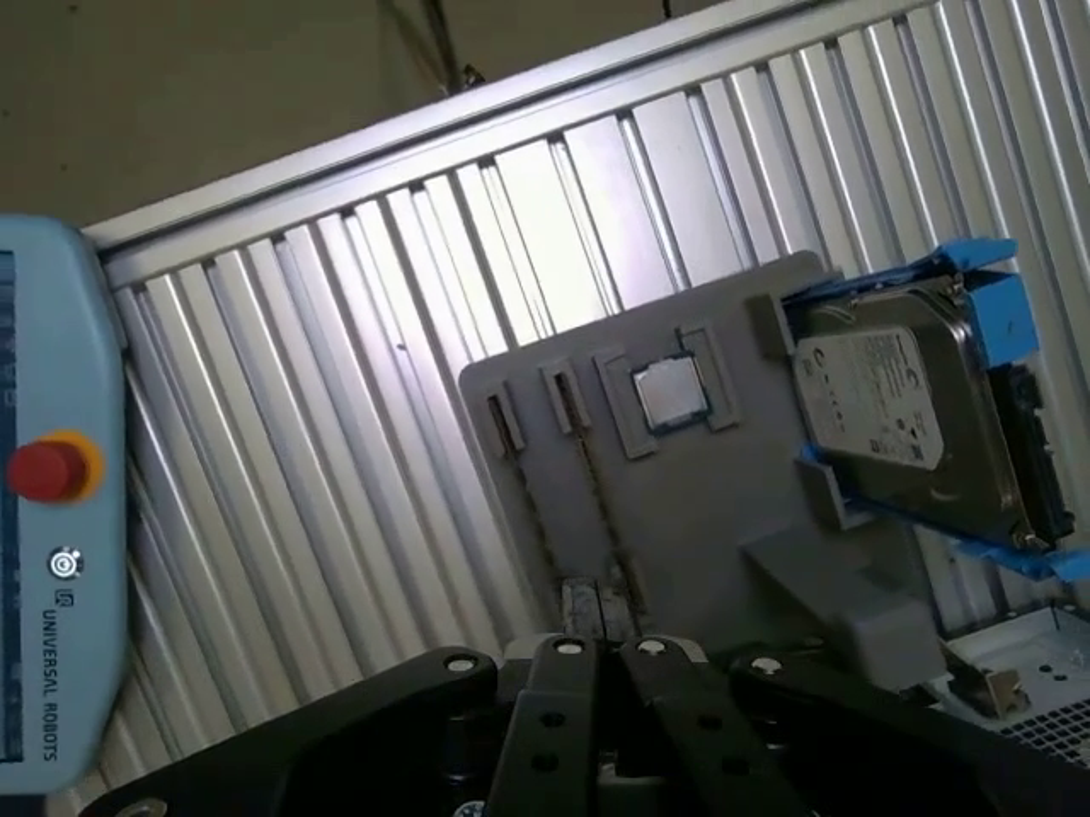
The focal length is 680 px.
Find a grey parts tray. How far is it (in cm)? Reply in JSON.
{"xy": [641, 434], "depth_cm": 35.7}
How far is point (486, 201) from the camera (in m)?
0.362
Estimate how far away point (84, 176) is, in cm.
112.7
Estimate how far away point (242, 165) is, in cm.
113.1
